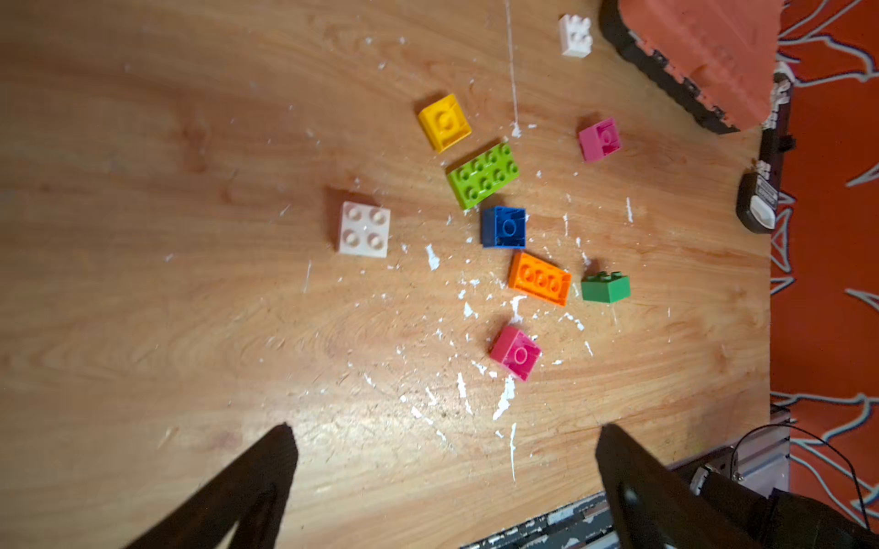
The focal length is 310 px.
Question: Question for the scene: gripper goes 3 inches ahead in its facing direction — is the orange brick located at [538, 279] still beyond it? (Y/N)
Answer: Y.

Question: fingertips to the small magenta brick located at [514, 351], forward component along the gripper's pointing direction only (inches)?
Answer: Approximately 5.5 inches.

Question: If the gripper were to line up with the blue brick located at [501, 220], would it shift left or right?
Answer: Right.

Question: Are the gripper and the small magenta brick located at [514, 351] aligned to within 2 inches? (Y/N)
Answer: N.

Question: Please check if the fingers are aligned to the orange brick located at [538, 279] within 2 inches. (Y/N)
Answer: N.

Question: Along the direction of approach, how far does the blue brick located at [501, 220] lie ahead of the tips (inches)?
Answer: Approximately 7.7 inches.

